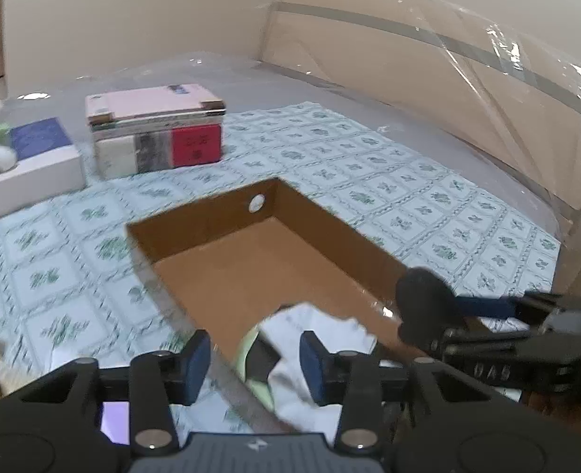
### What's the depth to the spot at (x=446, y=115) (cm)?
111.2 centimetres or so.

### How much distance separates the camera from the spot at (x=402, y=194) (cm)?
About 65.3 centimetres.

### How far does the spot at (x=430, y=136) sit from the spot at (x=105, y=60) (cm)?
It comes to 121.5 centimetres.

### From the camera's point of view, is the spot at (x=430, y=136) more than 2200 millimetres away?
No

